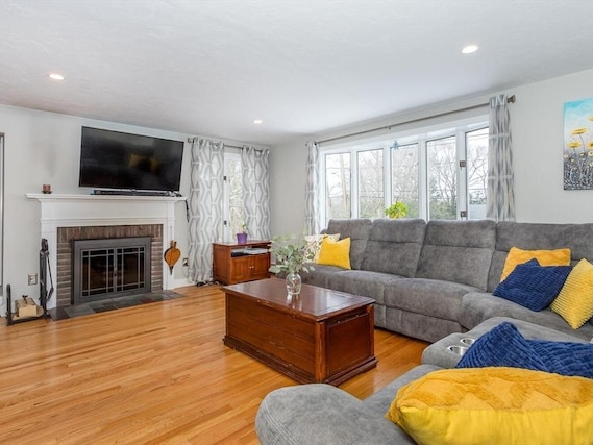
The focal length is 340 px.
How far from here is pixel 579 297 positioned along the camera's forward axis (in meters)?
2.24

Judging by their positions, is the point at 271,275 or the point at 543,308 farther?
the point at 271,275

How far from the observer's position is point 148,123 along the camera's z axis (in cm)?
483

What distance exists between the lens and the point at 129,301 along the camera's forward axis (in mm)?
4525

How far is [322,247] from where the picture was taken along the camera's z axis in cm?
446

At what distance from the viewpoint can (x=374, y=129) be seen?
476cm

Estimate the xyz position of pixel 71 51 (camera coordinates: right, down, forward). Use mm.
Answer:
(-1739, -1321, 2662)

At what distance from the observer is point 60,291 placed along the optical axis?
4.33 meters

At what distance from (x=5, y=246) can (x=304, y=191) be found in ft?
13.3

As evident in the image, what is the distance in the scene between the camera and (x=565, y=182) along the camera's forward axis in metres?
3.24

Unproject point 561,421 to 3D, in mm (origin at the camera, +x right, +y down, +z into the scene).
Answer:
(524, 394, 671)

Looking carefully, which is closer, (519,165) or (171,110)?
(519,165)

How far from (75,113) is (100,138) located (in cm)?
43

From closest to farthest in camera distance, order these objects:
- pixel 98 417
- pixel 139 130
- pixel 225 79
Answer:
1. pixel 98 417
2. pixel 225 79
3. pixel 139 130

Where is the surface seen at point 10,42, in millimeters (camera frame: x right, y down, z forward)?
(-2082, -1316, 2517)

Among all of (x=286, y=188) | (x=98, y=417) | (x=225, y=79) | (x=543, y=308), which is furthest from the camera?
(x=286, y=188)

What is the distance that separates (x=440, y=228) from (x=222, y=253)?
10.8 ft

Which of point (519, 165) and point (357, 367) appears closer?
point (357, 367)

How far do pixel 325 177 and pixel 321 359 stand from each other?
3770 mm

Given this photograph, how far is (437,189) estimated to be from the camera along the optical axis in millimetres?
4301

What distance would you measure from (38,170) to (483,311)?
5.09m

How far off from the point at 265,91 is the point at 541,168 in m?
2.90

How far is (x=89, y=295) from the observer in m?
4.51
